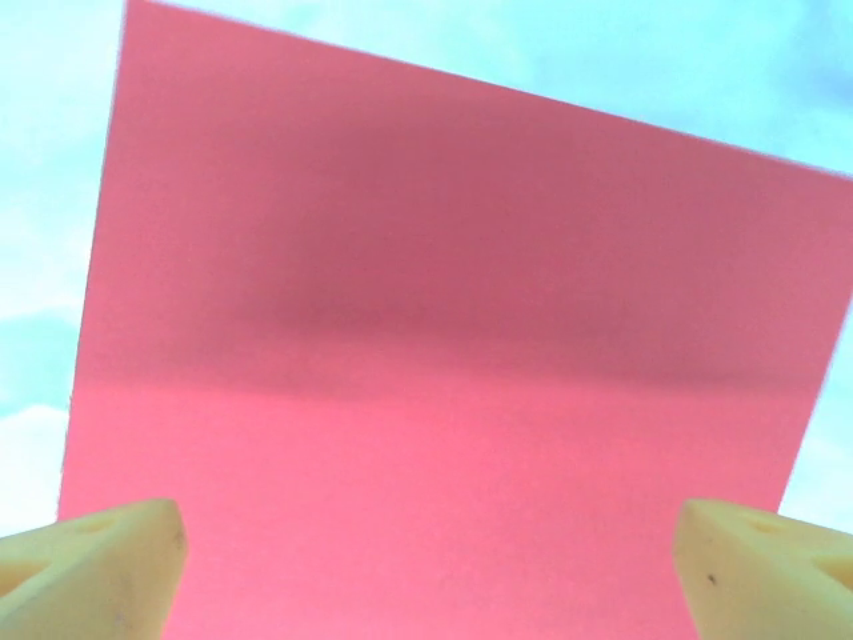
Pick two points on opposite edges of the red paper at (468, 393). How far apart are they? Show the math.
Actual size ≈ 18.6 cm
Opposite edges: (87, 302), (790, 470)
Size in the image = √((790 − 87)² + (470 − 302)²) = 723 px
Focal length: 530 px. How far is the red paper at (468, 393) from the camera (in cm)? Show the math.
Distance from the camera = focal length × actual size ÷ size in the image = 530 × 18.6 ÷ 723 = 13.6 cm
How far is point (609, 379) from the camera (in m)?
0.133
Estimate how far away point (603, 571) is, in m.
0.142
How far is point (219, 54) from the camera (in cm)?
11.9
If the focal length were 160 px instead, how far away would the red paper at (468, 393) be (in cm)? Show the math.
Distance from the camera = focal length × actual size ÷ size in the image = 160 × 18.6 ÷ 723 = 4.1 cm
